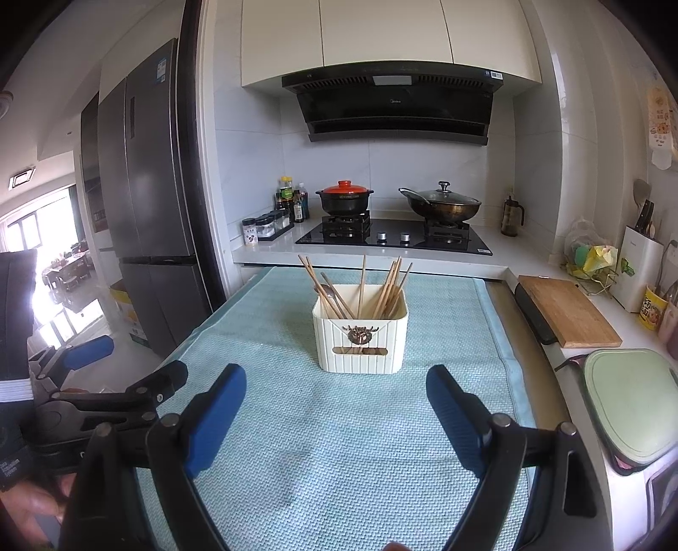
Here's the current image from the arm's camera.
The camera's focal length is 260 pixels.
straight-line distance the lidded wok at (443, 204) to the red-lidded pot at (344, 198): 40.2 centimetres.
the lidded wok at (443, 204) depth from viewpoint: 87.4 centimetres.
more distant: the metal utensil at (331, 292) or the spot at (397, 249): The spot at (397, 249).
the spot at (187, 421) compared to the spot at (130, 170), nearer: The spot at (187, 421).
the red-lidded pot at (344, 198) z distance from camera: 103.2 centimetres.
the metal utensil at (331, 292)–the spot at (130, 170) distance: 127.5 centimetres.
